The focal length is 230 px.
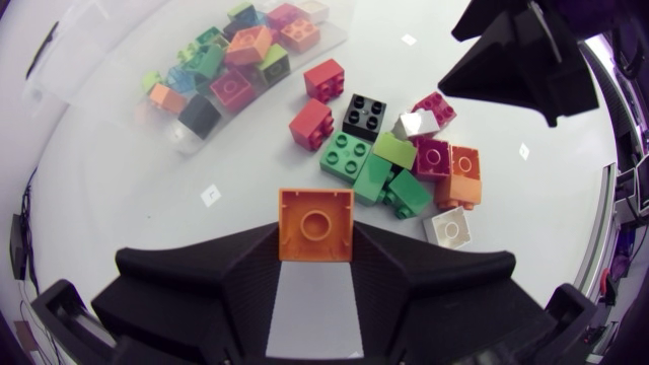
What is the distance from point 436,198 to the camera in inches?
6.90

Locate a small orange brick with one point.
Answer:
(316, 219)

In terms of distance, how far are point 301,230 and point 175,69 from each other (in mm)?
126

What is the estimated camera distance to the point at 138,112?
4.64 inches

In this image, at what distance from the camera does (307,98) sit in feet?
0.715

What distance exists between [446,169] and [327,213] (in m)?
0.124

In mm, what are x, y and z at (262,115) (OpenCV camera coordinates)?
(-51, -49, 217)

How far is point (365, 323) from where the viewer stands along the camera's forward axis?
0.068m

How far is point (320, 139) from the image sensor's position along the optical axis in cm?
19.2

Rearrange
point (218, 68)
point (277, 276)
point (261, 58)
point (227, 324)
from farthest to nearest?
1. point (261, 58)
2. point (218, 68)
3. point (277, 276)
4. point (227, 324)

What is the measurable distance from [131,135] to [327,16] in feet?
0.897

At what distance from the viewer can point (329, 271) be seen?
0.171 metres

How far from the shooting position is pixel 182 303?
35 millimetres

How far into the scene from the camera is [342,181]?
0.628 ft

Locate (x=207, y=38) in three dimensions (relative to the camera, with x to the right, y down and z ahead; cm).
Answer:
(-6.9, -8.1, 11.9)

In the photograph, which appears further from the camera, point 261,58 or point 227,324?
point 261,58

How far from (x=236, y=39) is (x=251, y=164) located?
4.29 inches

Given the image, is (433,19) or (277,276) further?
(433,19)
